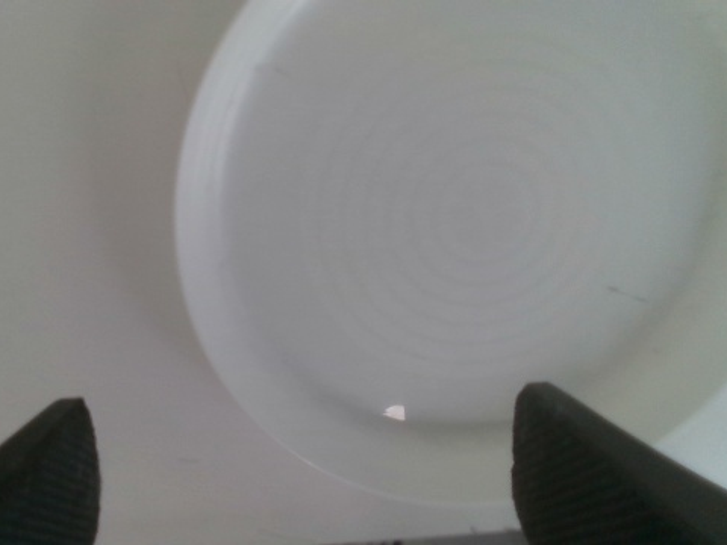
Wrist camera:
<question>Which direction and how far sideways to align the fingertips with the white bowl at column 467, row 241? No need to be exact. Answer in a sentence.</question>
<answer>Seen from the wrist camera, the white bowl at column 467, row 241 is offset from the fingertips by 52 millimetres to the right.</answer>
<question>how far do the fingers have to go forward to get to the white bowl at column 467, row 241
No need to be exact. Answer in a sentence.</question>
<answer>Depth-wise, along the approach, the white bowl at column 467, row 241 lies in front of the fingers by 102 millimetres.</answer>
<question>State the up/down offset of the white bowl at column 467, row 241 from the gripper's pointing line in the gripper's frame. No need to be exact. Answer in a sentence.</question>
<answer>In the eye-in-hand camera, the up/down gap between the gripper's aim and the white bowl at column 467, row 241 is 5 millimetres up.</answer>
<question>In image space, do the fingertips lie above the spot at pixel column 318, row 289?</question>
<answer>No.</answer>
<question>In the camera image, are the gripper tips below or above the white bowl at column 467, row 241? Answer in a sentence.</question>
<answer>The gripper tips appear below the white bowl at column 467, row 241 in the camera image.</answer>
